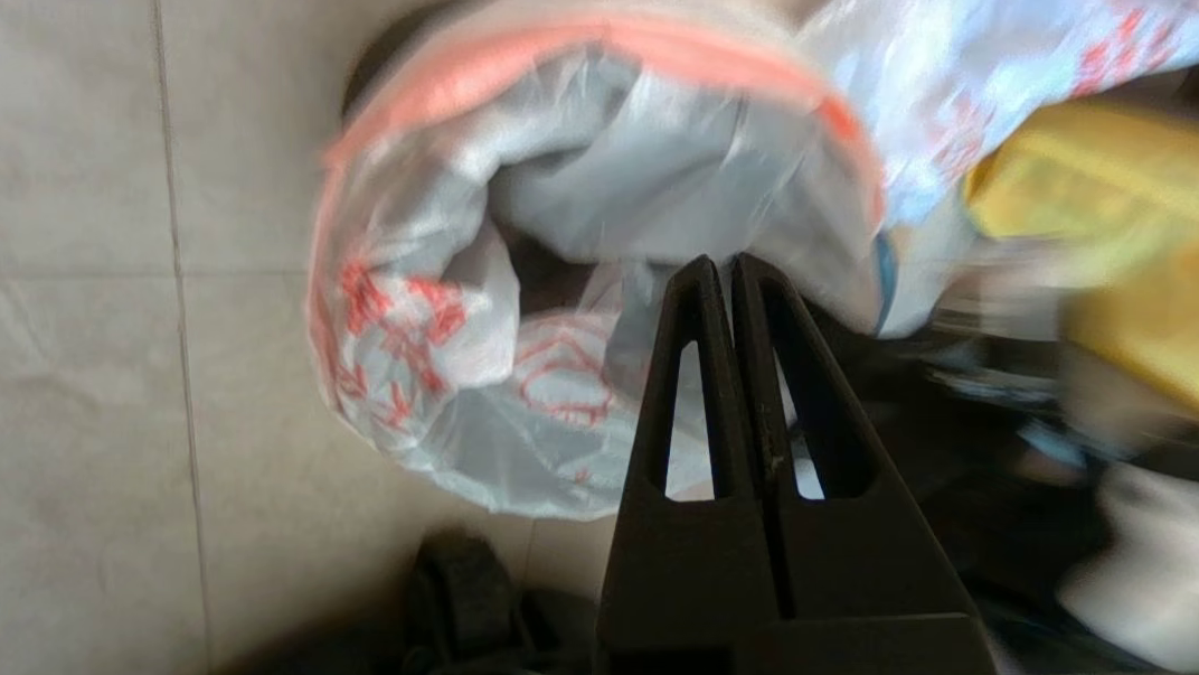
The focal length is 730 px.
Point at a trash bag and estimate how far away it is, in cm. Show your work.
Pixel: (617, 127)
Opposite edges: (329, 405), (809, 66)
Size in the image = √((809 - 329)² + (405 - 66)²) = 588 px
Actual size ≈ 24.3 cm
Distance from the camera = focal length · actual size / size in the image = 730 · 24.3 / 588 = 30.2 cm
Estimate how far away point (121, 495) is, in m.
0.55
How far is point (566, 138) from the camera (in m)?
0.28
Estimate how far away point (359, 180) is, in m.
0.25
